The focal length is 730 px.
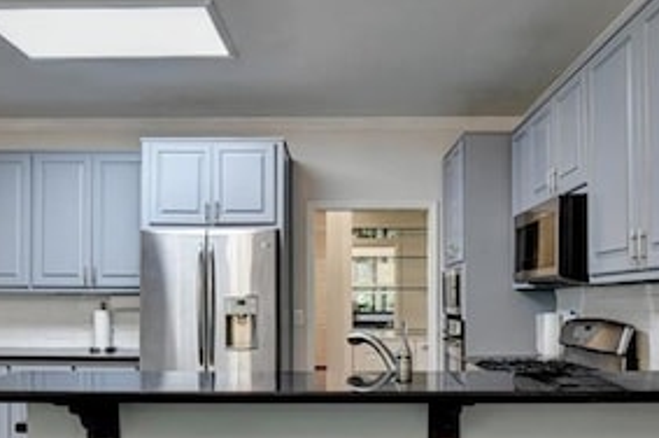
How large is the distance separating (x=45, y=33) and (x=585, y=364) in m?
3.04

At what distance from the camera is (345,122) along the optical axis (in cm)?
553

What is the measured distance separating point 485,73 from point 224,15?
168 cm

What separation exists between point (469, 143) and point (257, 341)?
1831mm

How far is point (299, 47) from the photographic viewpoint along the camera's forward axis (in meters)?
4.01

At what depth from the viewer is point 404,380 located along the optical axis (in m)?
2.06

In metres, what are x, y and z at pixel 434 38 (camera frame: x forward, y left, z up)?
(3.87, -0.54, 0.91)

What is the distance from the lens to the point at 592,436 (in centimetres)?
202

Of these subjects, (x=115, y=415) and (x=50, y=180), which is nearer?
(x=115, y=415)

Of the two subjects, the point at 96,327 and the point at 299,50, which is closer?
the point at 299,50

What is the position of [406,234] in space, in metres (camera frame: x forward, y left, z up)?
(7.69, -0.80, -0.18)

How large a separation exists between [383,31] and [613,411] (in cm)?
235

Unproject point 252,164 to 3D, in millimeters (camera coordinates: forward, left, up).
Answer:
(4877, 506, 346)

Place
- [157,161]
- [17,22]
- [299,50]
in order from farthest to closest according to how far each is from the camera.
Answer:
1. [157,161]
2. [299,50]
3. [17,22]

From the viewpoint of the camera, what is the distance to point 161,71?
4380 mm

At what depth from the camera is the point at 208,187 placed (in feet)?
15.9

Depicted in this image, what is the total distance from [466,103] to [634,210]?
257 centimetres

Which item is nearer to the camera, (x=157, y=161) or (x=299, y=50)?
(x=299, y=50)

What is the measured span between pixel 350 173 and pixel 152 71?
1.74m

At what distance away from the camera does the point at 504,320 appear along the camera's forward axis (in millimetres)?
4610

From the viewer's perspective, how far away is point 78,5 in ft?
9.16

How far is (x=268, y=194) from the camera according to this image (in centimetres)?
485

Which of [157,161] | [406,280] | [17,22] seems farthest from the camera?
[406,280]
